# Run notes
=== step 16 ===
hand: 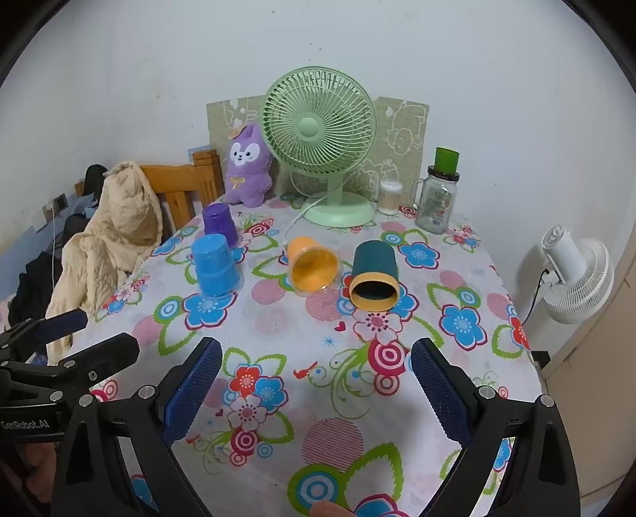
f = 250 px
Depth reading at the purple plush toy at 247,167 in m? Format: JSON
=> {"result_m": 0.547}
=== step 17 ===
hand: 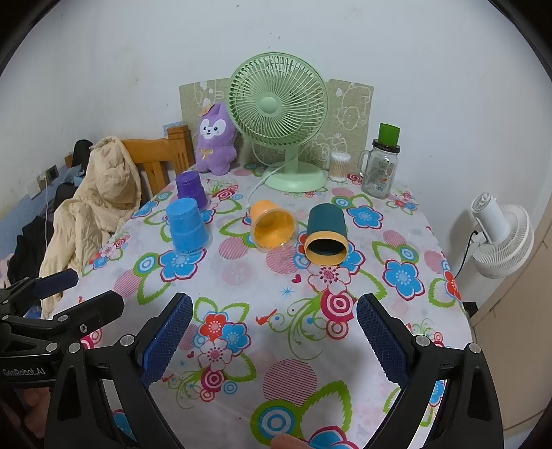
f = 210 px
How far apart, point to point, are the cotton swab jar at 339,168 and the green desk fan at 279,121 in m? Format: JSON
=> {"result_m": 0.238}
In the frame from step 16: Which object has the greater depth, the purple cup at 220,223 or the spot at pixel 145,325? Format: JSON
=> {"result": "purple cup at 220,223"}
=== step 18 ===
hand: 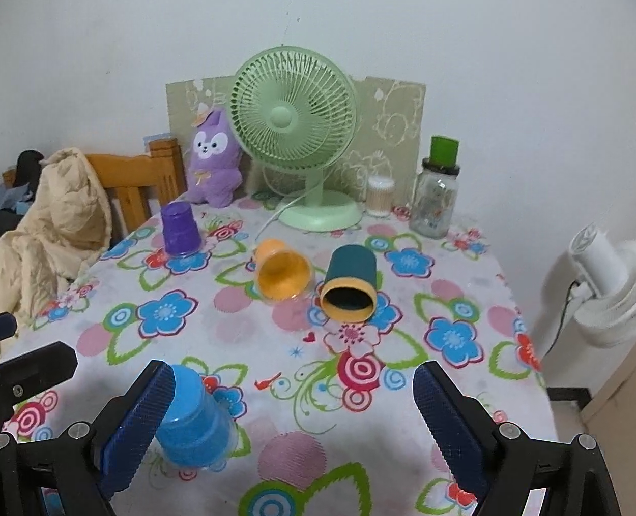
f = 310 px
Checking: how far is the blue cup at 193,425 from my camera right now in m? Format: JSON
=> {"result_m": 0.186}
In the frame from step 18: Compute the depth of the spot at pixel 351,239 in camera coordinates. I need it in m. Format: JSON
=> {"result_m": 0.554}
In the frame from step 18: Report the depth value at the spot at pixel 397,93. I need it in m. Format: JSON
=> {"result_m": 0.573}
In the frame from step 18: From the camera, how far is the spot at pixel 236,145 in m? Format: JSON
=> {"result_m": 0.624}
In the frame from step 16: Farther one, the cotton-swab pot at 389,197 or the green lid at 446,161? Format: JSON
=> {"result": "cotton-swab pot"}
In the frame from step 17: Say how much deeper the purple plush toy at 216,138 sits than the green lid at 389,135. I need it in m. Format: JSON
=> {"result_m": 0.137}
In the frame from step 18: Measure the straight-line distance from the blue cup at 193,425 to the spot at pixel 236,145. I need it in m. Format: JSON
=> {"result_m": 0.574}
